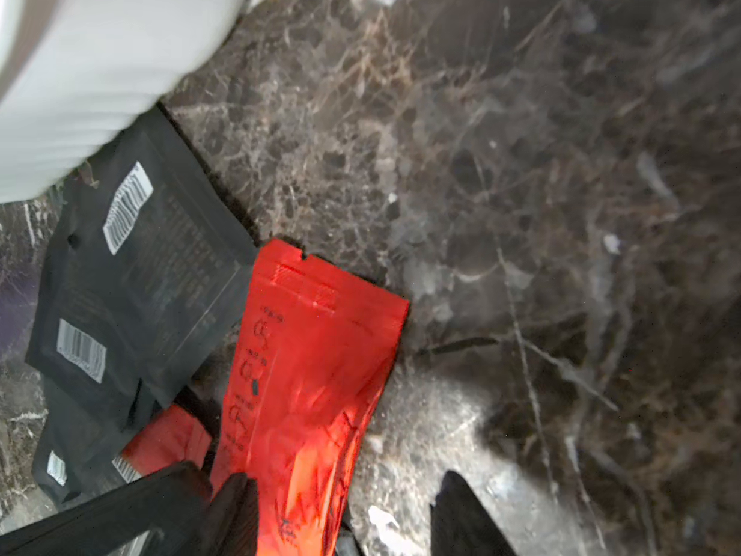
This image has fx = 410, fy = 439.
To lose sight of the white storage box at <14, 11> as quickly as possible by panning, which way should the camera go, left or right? right
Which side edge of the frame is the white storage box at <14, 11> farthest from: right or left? right
